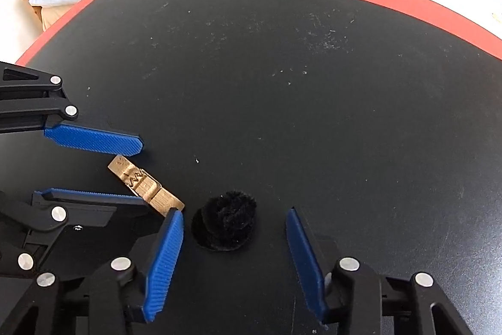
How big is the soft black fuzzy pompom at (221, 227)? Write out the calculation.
Physical size ≈ 2.8 cm
Edges: (219, 251), (226, 192)
Size in pixels = sqrt((226 - 219)^2 + (251 - 192)^2) = 59 px
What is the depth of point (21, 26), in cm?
92.1
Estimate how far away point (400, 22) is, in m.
0.200
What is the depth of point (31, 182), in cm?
15.9
